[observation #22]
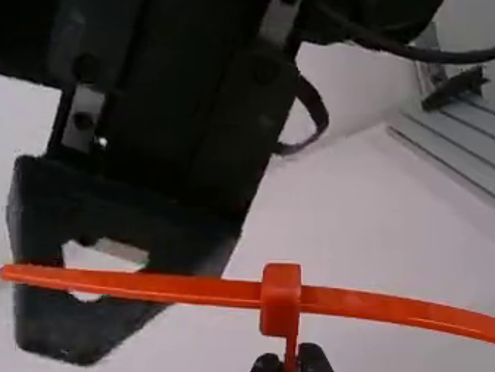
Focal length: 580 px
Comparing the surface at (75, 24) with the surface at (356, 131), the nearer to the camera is the surface at (75, 24).
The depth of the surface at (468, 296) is 21 inches.
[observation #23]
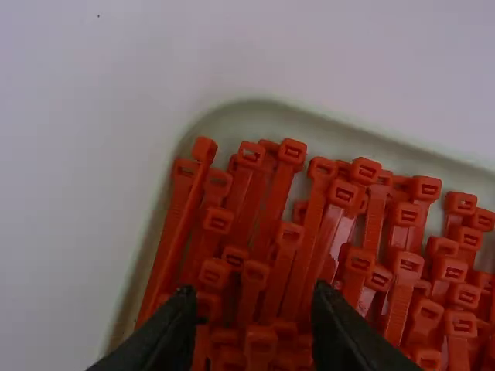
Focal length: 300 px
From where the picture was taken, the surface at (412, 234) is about 4 inches away.
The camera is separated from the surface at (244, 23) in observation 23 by 5 inches.
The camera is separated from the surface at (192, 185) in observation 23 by 4 inches.
